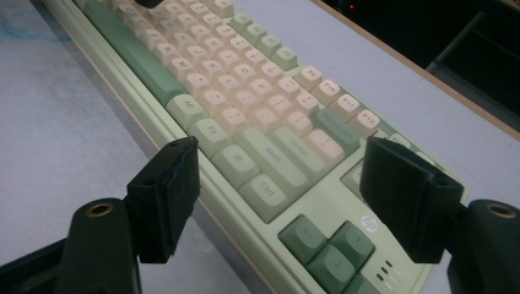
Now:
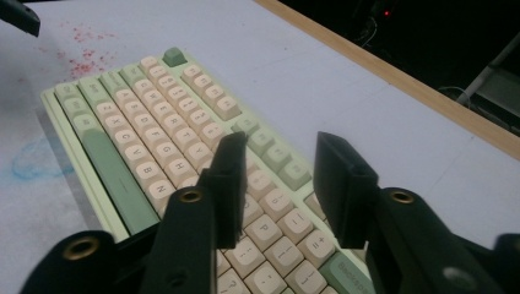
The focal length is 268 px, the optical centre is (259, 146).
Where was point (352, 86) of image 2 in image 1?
[327, 29]
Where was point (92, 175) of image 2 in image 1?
[97, 34]
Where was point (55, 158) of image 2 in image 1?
[50, 28]
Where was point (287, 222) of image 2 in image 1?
[280, 85]
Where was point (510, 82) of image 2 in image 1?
[449, 78]
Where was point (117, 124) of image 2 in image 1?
out of view
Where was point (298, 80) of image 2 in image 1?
[280, 16]
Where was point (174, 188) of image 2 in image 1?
[178, 53]
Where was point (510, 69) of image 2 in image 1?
[450, 66]
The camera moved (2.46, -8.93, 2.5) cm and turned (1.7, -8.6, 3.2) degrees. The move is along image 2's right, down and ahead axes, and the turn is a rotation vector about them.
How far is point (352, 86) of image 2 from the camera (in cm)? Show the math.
In image 1: (327, 29)
Lens distortion: small
Corrected for the turn = (327, 29) rotated by (-1.7, 8.6, -3.2) degrees = (364, 28)
Shift in y = 28 − 86 = -58 px
Pixels from centre = 28 − 146 = -118 px
Depth = (focal length × move down − pixels from centre × move ahead) / shift = (268 × (-8.93) − (-118) × 2.5) / (-58) = (-2393.24 − (-295)) / (-58) = -2098.24 / (-58) = 36.2 cm
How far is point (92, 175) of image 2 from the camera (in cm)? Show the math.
In image 1: (97, 34)
Lens distortion: small
Corrected for the turn = (97, 34) rotated by (-1.7, 8.6, -3.2) degrees = (144, 58)
Shift in y = 58 − 175 = -117 px
Pixels from centre = 58 − 146 = -88 px
Depth = (focal length × move down − pixels from centre × move ahead) / shift = (268 × (-8.93) − (-88) × 2.5) / (-117) = (-2393.24 − (-220)) / (-117) = -2173.24 / (-117) = 18.6 cm
